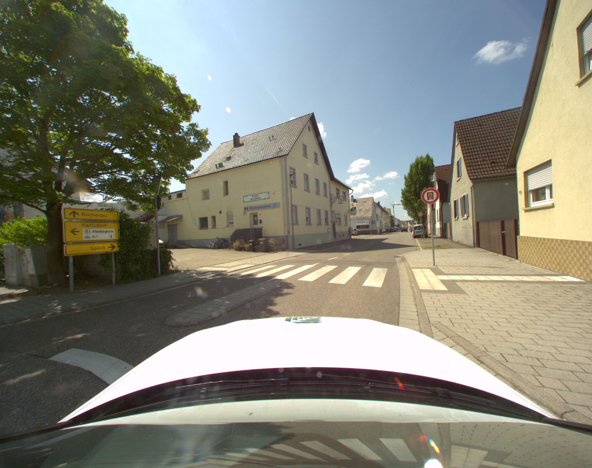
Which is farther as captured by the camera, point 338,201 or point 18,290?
point 338,201

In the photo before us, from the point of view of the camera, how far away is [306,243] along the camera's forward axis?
21649 mm

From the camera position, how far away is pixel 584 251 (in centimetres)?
516

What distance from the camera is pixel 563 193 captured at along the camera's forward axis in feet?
19.0

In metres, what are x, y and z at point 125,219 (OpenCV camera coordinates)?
(-6.50, -0.47, 8.24)

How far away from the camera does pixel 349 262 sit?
33.7 ft

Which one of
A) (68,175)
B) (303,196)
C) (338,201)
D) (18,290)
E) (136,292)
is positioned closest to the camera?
(136,292)

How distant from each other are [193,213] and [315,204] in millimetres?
13456

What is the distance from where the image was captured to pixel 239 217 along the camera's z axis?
21210mm

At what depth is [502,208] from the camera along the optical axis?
12920 mm

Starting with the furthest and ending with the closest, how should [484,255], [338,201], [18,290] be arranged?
[338,201] > [484,255] > [18,290]

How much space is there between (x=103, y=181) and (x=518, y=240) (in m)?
16.3

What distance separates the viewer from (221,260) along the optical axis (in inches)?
542

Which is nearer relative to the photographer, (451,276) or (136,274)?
(451,276)

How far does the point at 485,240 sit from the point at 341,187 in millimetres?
21732

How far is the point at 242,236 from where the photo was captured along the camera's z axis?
62.9 feet

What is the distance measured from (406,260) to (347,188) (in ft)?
86.3

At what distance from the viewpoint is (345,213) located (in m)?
33.8

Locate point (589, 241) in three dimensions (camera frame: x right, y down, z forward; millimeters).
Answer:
(6520, 192, 4990)

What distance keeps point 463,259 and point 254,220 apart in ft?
53.4

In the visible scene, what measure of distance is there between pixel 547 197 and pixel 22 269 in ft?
58.1

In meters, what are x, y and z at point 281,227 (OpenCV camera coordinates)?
(-1.62, -0.42, 18.96)

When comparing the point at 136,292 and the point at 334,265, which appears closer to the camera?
the point at 136,292
